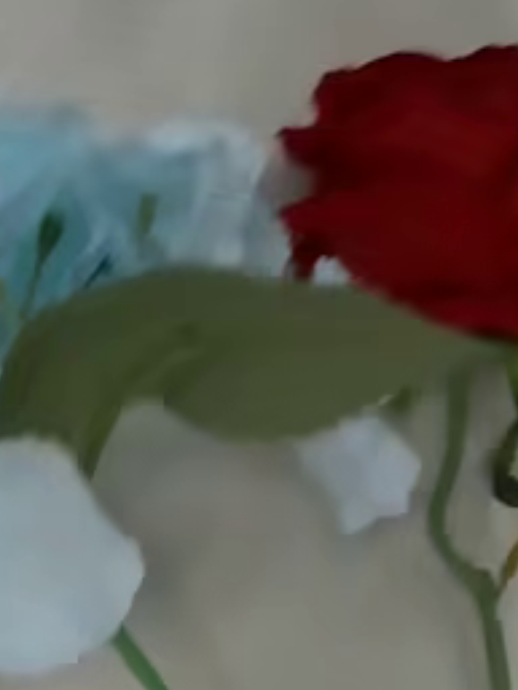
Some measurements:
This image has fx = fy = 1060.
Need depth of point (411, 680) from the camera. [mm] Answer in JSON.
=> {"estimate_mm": 302}
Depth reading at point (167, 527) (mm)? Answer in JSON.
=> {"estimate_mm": 278}
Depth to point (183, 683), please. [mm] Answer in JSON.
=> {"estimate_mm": 281}
